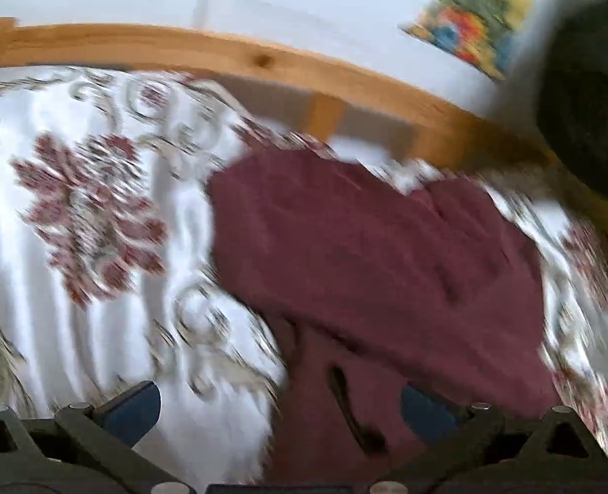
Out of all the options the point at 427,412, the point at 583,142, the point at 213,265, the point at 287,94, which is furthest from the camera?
the point at 287,94

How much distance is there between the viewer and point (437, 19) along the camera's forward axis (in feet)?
1.70

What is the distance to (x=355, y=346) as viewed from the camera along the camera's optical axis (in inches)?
11.32

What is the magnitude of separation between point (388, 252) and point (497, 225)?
0.20 meters

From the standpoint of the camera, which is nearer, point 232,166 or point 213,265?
point 213,265

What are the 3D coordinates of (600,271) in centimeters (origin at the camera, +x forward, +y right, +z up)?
(46.2, 48.3, -2.0)

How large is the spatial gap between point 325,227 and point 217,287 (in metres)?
0.13

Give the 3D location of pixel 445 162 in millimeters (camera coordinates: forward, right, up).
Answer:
(600, 242, 150)

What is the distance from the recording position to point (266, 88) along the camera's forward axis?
1.616ft

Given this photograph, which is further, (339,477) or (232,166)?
(232,166)

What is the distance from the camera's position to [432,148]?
58.2 centimetres

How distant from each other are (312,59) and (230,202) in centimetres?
25.3

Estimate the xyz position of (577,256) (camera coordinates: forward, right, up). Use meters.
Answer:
(0.442, 0.405, 0.001)

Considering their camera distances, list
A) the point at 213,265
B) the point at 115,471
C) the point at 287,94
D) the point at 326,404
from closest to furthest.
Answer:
the point at 115,471
the point at 326,404
the point at 213,265
the point at 287,94

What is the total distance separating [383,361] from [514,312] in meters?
0.19

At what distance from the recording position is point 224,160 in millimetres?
425

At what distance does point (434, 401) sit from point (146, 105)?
1.304 feet

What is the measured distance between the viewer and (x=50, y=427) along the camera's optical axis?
0.07 meters

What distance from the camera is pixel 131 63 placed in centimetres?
41.0

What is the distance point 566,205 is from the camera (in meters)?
0.49

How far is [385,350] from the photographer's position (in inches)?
11.34

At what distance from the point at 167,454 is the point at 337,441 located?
11.1cm

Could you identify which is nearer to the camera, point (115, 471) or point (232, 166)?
point (115, 471)
